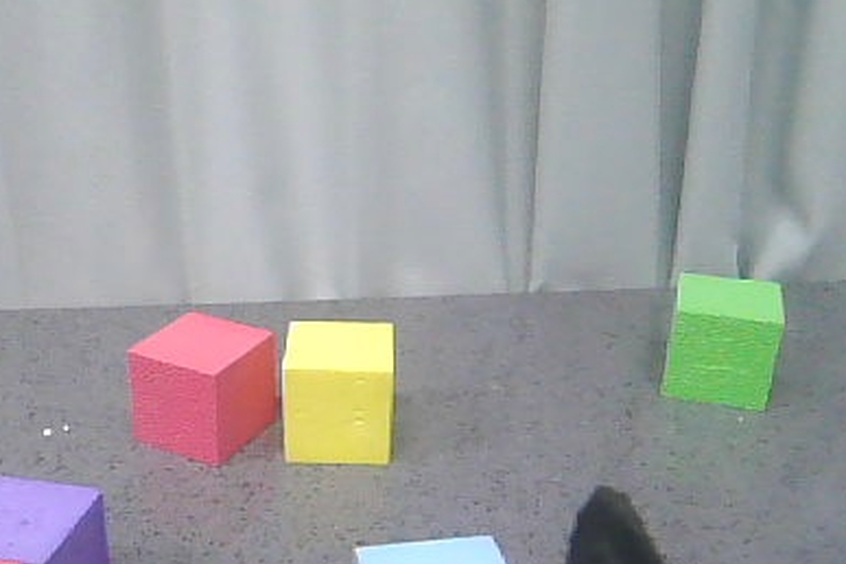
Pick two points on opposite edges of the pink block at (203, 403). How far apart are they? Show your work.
True size ~ 8.6 cm
Edges: (203, 315), (203, 460)
Apparent size = 460 - 315 = 145 px
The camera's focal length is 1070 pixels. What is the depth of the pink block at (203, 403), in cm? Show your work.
Distance from the camera = focal length * true size / apparent size = 1070 * 8.6 / 145 = 63.5 cm
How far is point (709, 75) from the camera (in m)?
0.743
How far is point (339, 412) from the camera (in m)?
0.590
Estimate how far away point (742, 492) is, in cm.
58.0
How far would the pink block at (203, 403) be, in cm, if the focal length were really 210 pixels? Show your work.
Distance from the camera = focal length * true size / apparent size = 210 * 8.6 / 145 = 12.5 cm
